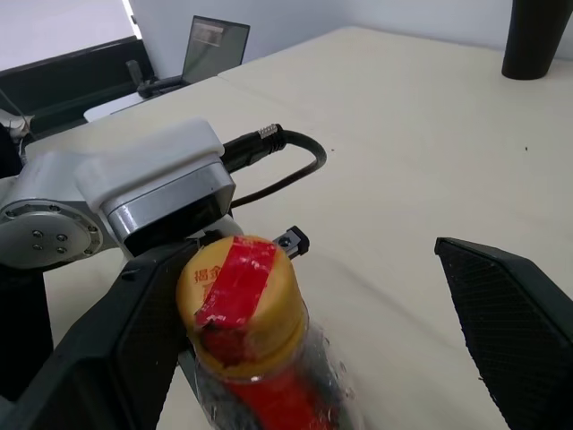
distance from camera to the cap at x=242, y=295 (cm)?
8.1 centimeters.
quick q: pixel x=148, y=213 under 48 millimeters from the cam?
No.
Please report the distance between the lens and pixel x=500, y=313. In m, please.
0.074 meters.
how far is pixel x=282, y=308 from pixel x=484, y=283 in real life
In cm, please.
4.6 centimeters.
